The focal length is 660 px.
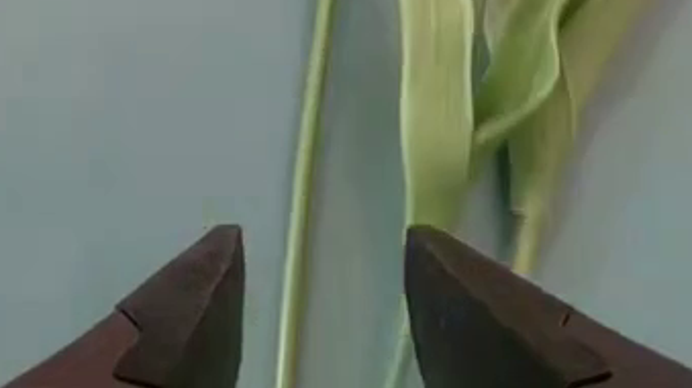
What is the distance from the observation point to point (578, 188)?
17.9 cm

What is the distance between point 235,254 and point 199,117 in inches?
2.55

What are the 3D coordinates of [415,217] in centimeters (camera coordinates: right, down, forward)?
(1.5, 0.5, 15.0)

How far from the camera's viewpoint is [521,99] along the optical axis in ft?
0.508

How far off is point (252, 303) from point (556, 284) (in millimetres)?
77

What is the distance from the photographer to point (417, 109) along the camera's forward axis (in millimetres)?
146

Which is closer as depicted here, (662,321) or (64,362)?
(64,362)

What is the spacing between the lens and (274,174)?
0.502ft

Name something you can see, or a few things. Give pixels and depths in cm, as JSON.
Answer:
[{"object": "thin green stem", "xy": [303, 158], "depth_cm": 15.4}]

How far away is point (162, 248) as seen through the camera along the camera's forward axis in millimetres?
143

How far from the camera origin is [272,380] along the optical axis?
0.149 m

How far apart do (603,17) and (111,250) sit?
0.133 m

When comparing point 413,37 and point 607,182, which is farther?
point 607,182

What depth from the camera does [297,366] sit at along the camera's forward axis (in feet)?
0.495

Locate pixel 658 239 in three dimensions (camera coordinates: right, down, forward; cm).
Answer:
(8.1, 1.2, 18.5)

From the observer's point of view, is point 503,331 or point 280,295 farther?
point 280,295

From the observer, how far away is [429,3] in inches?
5.73

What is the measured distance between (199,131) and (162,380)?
0.096m
